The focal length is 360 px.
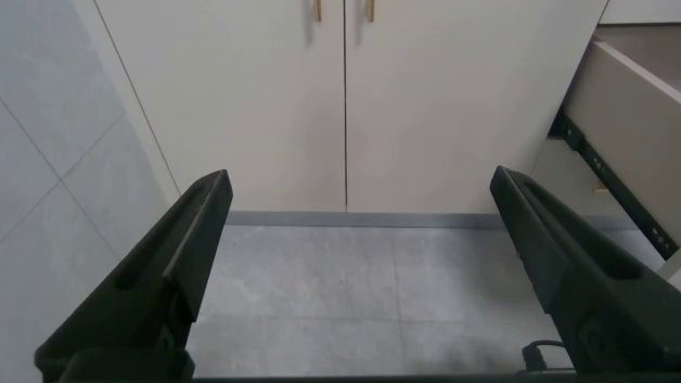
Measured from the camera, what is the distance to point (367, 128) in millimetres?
712

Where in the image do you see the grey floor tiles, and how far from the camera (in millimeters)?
(350, 289), 847 millimeters

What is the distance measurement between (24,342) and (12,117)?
317mm

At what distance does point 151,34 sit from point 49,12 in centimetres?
13.8

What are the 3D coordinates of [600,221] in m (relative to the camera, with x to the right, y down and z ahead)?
(0.668, 0.078, 0.891)

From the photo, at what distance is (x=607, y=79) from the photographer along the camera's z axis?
55.8 centimetres

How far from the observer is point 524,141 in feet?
2.36

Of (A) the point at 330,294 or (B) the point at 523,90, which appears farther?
(A) the point at 330,294

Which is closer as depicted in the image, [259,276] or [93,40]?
[93,40]

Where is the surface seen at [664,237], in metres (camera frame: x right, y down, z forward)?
(0.433, 0.061, 0.462)

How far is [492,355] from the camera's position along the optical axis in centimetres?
72.6

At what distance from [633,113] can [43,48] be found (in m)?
0.88

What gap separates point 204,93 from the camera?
0.67 metres

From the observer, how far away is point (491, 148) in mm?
735

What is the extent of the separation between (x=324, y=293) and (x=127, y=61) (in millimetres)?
633

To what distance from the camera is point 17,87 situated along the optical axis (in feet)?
1.56

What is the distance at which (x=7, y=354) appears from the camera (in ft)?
1.51
